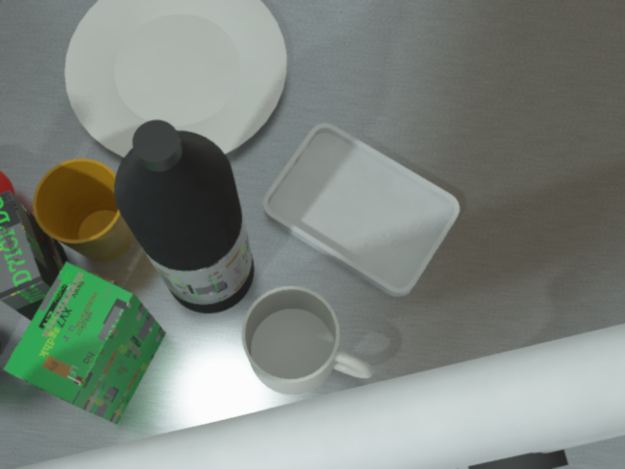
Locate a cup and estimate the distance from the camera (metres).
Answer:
(82, 209), 0.845 metres

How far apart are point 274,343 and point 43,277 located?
9.30 inches

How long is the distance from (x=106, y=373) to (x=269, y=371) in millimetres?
170

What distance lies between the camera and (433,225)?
2.818ft

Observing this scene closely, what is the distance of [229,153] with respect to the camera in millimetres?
886

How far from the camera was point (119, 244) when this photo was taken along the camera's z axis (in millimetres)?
817

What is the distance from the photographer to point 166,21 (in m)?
0.93

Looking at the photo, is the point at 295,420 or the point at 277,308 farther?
the point at 277,308

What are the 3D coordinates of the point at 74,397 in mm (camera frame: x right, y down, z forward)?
(-181, 124, 652)

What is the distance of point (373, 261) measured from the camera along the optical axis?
847 millimetres

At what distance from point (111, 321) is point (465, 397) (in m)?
0.34

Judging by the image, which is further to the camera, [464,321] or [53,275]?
[464,321]

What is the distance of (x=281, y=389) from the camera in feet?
2.56

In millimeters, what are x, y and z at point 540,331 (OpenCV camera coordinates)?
(221, 94, 829)

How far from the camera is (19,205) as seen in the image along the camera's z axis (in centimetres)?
71.2

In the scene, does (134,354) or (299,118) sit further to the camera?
(299,118)

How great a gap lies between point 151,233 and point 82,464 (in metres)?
0.18

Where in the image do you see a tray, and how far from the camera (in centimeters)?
[361, 209], 86.4 centimeters

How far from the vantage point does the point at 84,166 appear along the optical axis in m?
0.78
